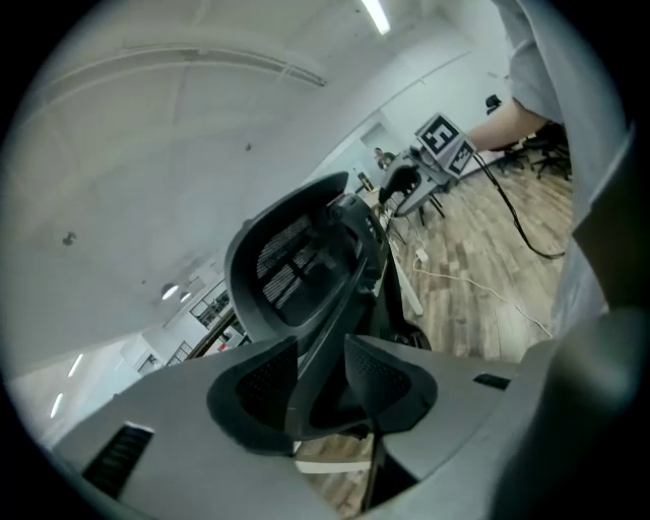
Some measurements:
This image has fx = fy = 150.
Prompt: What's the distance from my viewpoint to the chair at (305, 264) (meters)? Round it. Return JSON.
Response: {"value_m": 0.2}

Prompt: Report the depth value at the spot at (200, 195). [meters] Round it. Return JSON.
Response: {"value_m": 2.7}

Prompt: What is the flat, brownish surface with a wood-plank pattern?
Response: It is the floor of the room.

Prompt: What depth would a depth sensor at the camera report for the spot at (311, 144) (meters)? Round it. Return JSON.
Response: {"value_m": 3.0}

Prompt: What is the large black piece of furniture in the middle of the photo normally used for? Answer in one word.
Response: Sitting

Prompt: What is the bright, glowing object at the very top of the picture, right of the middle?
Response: A ceiling light

